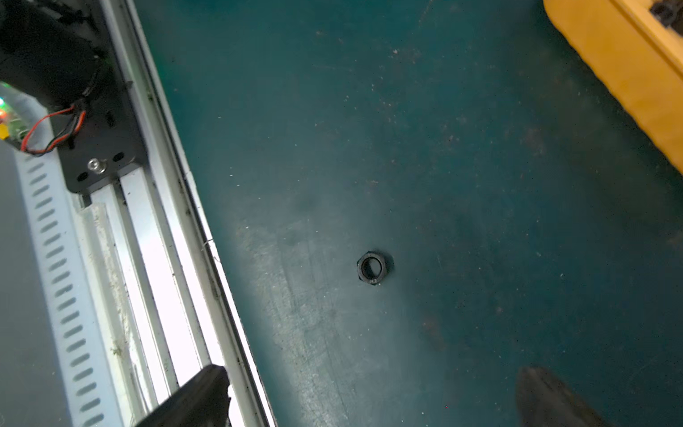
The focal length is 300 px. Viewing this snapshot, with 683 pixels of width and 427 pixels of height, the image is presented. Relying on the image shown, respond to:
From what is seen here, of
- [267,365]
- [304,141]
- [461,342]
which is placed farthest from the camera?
[304,141]

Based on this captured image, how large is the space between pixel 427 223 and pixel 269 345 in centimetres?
14.7

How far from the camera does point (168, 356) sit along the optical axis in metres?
0.247

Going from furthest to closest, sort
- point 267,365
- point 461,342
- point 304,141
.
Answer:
1. point 304,141
2. point 267,365
3. point 461,342

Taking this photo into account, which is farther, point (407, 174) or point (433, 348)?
point (407, 174)

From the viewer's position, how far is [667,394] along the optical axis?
17.6 centimetres

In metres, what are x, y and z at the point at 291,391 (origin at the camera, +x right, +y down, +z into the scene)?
(-0.035, 0.122, 0.224)

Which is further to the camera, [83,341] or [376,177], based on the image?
[83,341]

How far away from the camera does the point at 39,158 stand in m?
0.303

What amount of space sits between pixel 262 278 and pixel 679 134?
305 millimetres

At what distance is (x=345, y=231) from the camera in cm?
23.6

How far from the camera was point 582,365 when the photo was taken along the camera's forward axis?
18.8 centimetres

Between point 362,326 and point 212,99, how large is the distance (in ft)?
0.740

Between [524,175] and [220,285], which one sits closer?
[524,175]

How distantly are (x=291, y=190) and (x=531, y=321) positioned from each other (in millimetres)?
201

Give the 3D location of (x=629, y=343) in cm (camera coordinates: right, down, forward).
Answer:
(19.3, 8.1, 18.5)

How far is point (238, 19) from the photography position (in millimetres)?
292

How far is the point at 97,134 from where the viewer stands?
0.281 m

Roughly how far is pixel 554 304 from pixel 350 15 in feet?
0.897

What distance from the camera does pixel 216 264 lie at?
25.4 cm

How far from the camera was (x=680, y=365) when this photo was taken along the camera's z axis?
17.7cm

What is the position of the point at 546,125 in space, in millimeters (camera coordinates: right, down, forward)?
(159, -64, 220)

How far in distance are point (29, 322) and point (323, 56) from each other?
322mm
